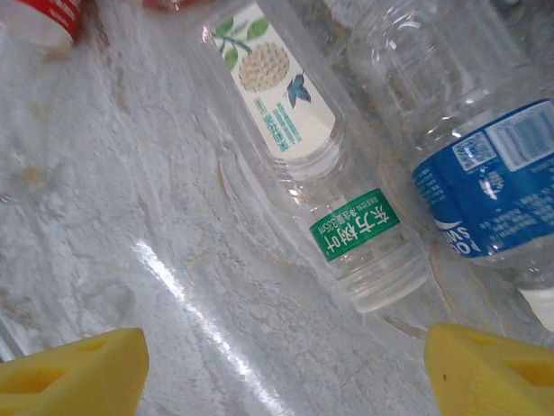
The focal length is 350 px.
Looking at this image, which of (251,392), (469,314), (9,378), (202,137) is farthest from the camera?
(202,137)

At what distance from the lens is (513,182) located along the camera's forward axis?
0.419 ft

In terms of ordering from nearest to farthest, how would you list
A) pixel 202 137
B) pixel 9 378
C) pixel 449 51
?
pixel 9 378
pixel 449 51
pixel 202 137

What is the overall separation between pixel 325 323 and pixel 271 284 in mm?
38

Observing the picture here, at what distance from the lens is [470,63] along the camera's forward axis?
0.147 meters

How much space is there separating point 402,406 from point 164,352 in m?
0.141

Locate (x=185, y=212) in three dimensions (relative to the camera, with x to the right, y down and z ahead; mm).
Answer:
(-58, 3, 224)

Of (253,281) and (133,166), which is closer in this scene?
(253,281)

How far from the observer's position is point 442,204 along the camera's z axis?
150 millimetres

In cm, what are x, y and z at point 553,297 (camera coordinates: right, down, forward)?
(11.1, 3.6, 13.8)

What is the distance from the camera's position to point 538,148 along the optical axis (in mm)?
127

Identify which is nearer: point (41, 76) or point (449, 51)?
point (449, 51)

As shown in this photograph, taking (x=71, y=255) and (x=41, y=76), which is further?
(x=41, y=76)

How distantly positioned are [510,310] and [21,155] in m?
0.330

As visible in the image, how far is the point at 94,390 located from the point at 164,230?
0.161m

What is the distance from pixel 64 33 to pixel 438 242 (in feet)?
0.897

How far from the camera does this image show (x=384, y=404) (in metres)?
0.187

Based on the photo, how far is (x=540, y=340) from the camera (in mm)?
174

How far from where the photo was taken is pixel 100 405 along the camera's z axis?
72mm

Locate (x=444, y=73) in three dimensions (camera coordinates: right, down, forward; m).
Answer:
(0.072, -0.058, 0.149)

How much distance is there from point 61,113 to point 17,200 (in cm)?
7.1

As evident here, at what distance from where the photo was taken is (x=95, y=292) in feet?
0.762

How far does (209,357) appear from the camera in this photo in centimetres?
21.1
